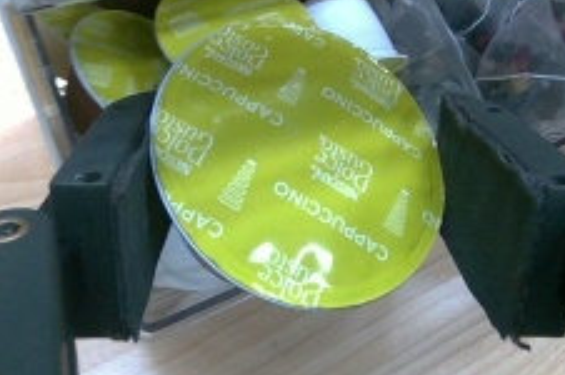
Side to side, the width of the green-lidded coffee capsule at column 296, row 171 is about 48 mm.
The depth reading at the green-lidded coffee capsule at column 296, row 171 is 82 mm.
